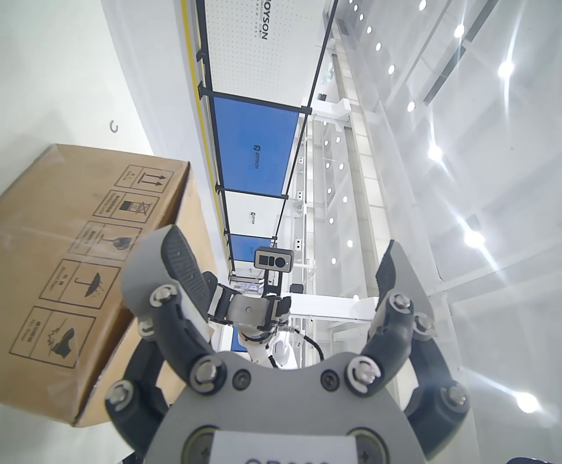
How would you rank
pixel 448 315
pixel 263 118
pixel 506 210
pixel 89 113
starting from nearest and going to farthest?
pixel 89 113 < pixel 263 118 < pixel 506 210 < pixel 448 315

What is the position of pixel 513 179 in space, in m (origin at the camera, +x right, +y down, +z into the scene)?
(3.479, -0.818, 2.925)

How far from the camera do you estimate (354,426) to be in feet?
0.156

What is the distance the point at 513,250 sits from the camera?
9.490ft

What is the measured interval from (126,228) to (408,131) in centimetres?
636.4

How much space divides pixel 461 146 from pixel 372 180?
226.7 cm

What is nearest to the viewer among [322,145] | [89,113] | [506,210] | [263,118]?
[89,113]

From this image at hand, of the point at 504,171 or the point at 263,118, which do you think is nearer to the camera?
the point at 263,118

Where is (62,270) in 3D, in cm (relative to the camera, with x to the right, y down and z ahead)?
(-16.9, 2.9, 14.8)

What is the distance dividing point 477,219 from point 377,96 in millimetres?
4701

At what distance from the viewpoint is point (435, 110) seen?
432.4 centimetres

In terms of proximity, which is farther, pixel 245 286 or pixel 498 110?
pixel 245 286

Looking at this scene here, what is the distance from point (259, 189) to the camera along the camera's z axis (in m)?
3.451

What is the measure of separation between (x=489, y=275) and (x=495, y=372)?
1.463 meters

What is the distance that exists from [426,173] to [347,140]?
3.477 metres

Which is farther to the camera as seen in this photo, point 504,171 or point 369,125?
point 369,125

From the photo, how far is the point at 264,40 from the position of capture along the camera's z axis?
179.3cm

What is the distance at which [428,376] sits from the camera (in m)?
0.068

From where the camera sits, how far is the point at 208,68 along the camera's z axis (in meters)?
2.010

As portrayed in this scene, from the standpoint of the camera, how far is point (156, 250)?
3.44 inches

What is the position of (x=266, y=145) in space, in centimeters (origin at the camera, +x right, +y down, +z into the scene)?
(-24.8, -114.5, 274.3)

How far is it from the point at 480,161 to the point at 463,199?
2.319 feet

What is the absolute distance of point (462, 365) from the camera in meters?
3.359
